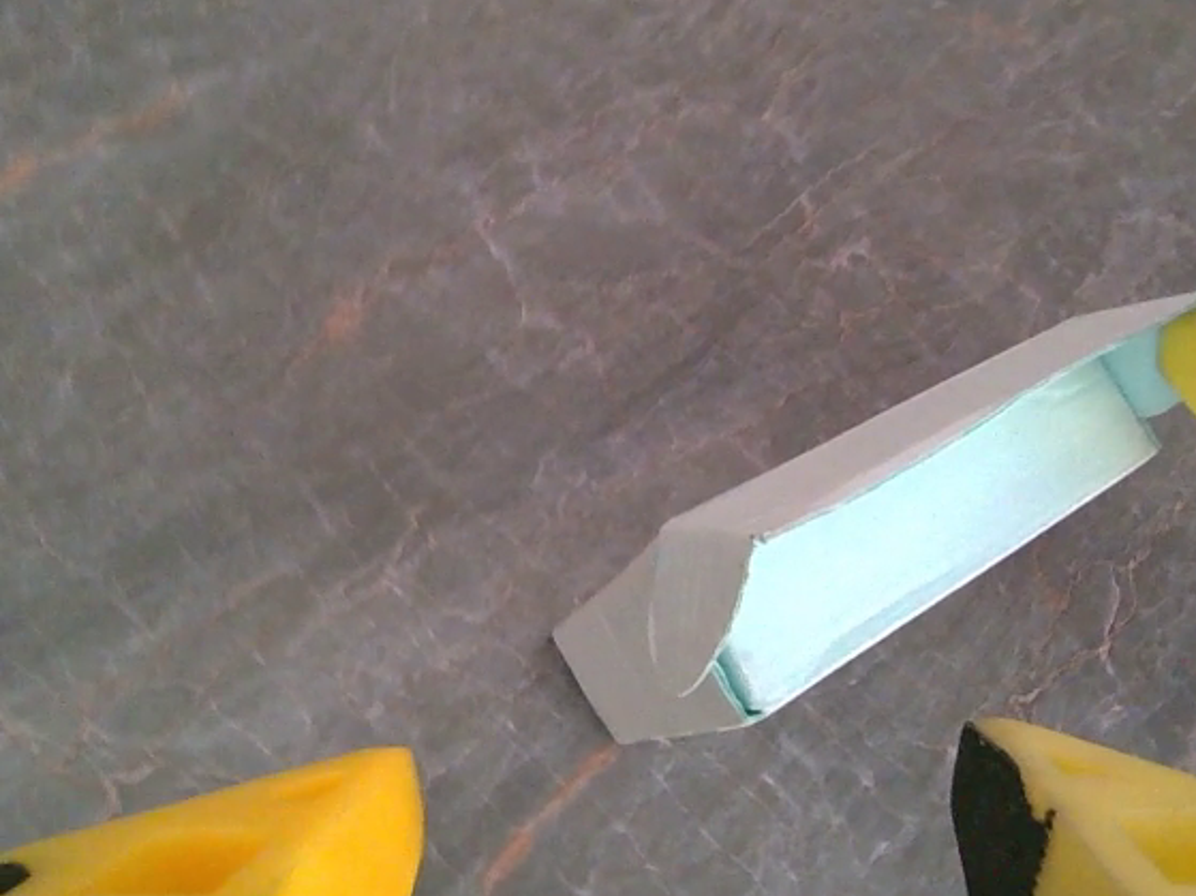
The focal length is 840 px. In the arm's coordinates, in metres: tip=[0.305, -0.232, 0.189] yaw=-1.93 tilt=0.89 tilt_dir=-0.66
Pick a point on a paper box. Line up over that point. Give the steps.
Paper box: pixel (792, 623)
Where the gripper would land: (493, 787)
Error right in the image: about 0.050 m
Error up in the image: about 0.032 m
Image right, in the arm's axes = (cos(yaw), sin(yaw)) = (cos(-1.93), sin(-1.93)) = (-0.352, -0.936)
Image up, in the arm's axes = (-sin(yaw), cos(yaw)) = (0.936, -0.352)
Move = error right * image right + error up * image up = 0.050 * (-0.352, -0.936) + 0.032 * (0.936, -0.352) = (0.012, -0.058) m
Target = tip + move = (0.305, -0.232) + (0.012, -0.058) = (0.317, -0.290) m
Length of the move = sqrt(0.012^2 + (-0.058)^2) = 0.059 m
Lined up before moving (within 0.02 m)? 0.059 >= 0.02, so no
